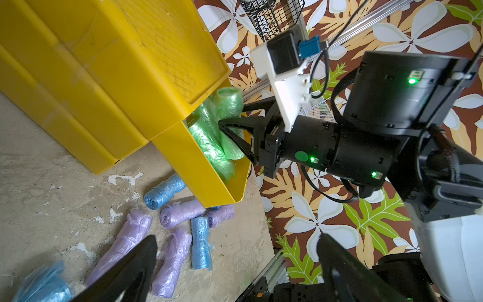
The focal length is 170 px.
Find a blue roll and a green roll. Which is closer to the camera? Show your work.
Blue roll: pixel (160, 194), depth ≈ 32.4 cm
Green roll: pixel (198, 128), depth ≈ 24.7 cm
Compare the depths: 24.7 < 32.4
Closer: green roll
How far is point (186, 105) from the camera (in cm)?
17.8
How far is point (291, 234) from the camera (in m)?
0.743
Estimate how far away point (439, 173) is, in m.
0.149
